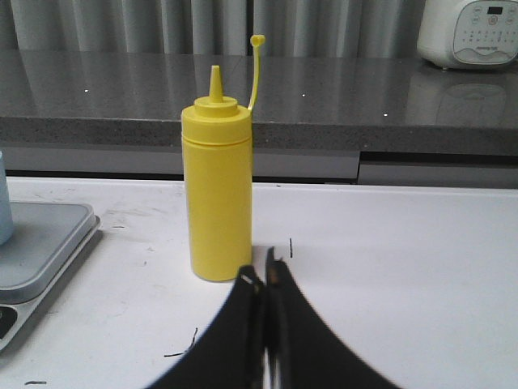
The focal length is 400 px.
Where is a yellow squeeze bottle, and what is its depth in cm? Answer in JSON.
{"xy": [216, 195], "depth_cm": 34.9}
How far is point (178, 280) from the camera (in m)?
0.395
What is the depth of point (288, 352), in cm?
7.1
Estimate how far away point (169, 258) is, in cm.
42.8
